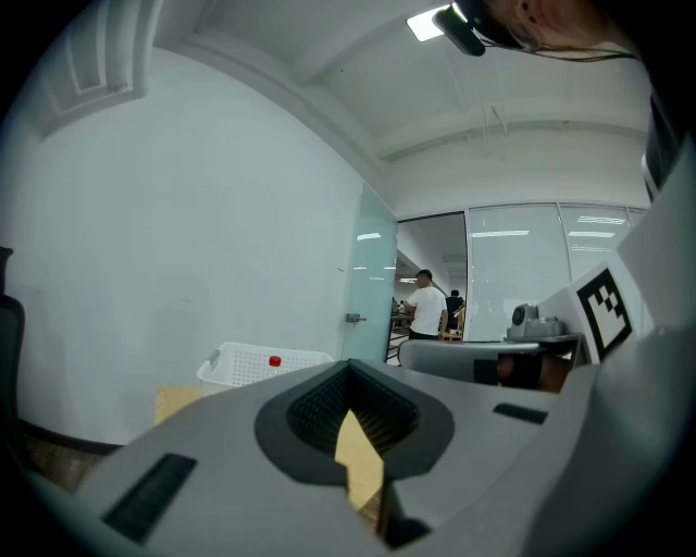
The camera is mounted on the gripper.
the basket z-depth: 490 millimeters.
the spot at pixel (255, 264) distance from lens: 913 millimeters.
